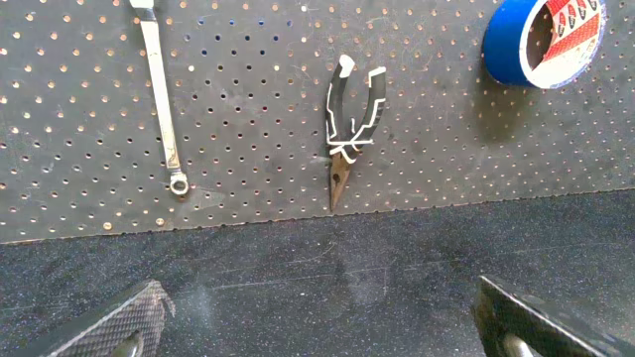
sideways and up-down TCP shift to the tape roll at (578, 24) - Right by 9.5in, up by 2.8in
forward reach from the gripper tips to the pliers at (347, 138) - 9.7in
the wrench at (180, 181) distance from fingertips - 10.8in
the tape roll at (578, 24) z distance from camera - 12.1in
the pliers at (347, 138) lateral side relative to the gripper - Right
